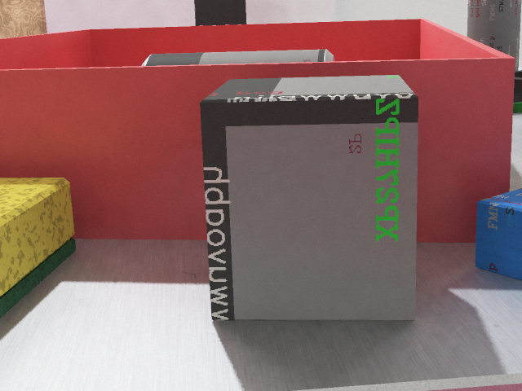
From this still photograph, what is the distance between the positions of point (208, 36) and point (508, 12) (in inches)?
13.29

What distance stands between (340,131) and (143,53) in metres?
0.730

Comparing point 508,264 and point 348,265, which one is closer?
point 348,265

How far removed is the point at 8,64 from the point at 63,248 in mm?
465

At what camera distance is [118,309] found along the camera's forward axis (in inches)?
10.29

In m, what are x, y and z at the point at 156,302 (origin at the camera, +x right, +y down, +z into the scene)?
(-0.036, 0.037, 0.267)

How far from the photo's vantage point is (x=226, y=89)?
0.850ft

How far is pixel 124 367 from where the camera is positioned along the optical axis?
219 mm

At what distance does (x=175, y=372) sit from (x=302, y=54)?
0.984 ft

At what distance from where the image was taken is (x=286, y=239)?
0.240m

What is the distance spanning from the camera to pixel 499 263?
11.01 inches

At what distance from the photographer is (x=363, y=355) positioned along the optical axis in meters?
0.221

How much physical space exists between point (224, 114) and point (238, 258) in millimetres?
46

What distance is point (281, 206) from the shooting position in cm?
23.7

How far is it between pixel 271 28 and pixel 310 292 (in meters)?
0.690

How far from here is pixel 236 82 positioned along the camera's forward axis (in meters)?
0.279

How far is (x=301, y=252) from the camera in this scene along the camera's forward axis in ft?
0.789

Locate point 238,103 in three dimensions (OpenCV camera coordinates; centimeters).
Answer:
(-0.7, -2.8, 23.1)

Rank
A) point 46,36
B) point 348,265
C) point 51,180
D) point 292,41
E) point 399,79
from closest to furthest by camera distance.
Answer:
point 348,265 < point 399,79 < point 51,180 < point 46,36 < point 292,41

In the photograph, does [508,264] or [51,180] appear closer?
[508,264]

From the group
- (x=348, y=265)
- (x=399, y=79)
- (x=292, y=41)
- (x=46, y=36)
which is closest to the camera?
(x=348, y=265)

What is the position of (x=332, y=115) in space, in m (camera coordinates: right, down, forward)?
(0.021, -0.024, 0.229)
